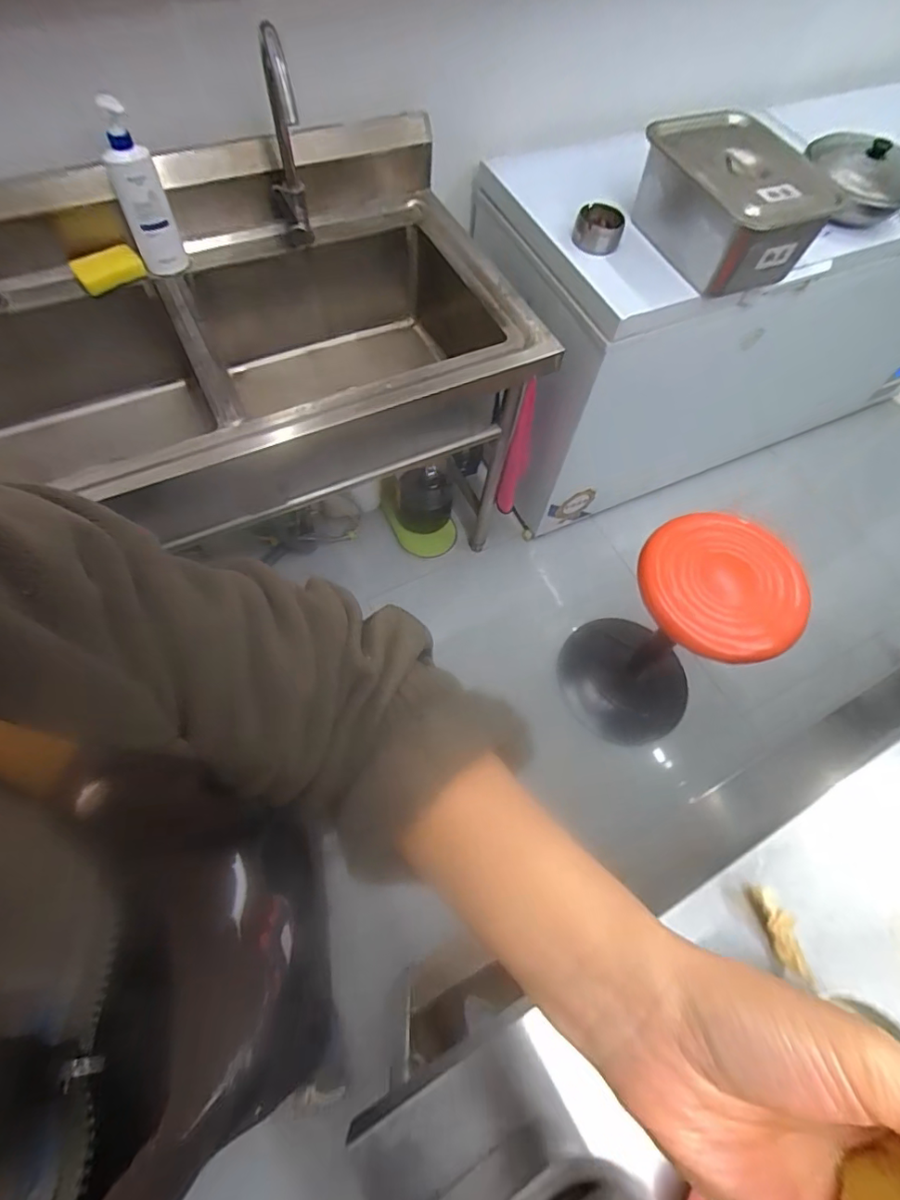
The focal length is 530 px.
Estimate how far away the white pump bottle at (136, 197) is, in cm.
84.7
